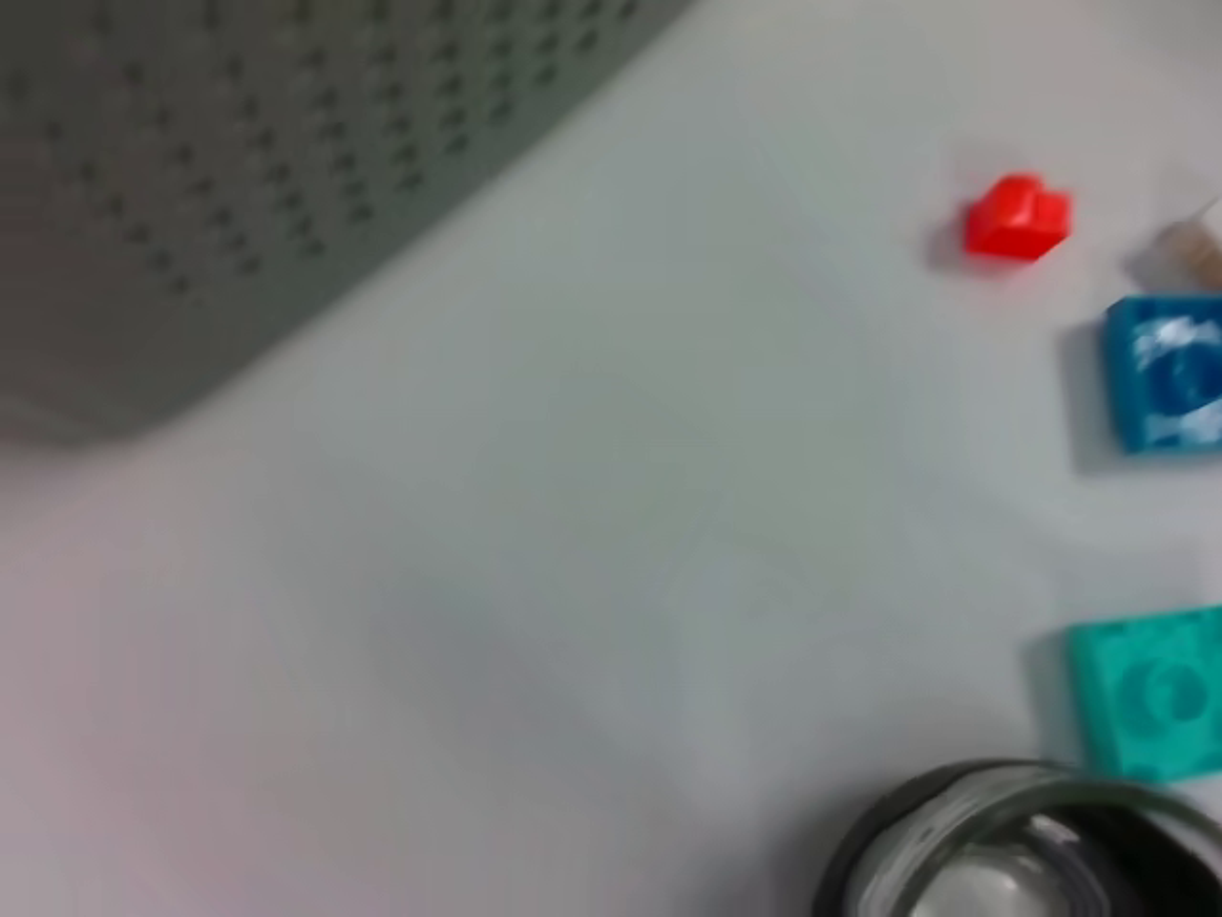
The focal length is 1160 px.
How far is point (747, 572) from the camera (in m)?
0.230
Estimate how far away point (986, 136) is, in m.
0.251
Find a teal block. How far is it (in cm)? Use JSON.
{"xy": [1148, 673], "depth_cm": 22.5}
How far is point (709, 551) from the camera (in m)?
0.230
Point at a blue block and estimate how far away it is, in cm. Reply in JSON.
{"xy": [1159, 339], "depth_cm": 23.7}
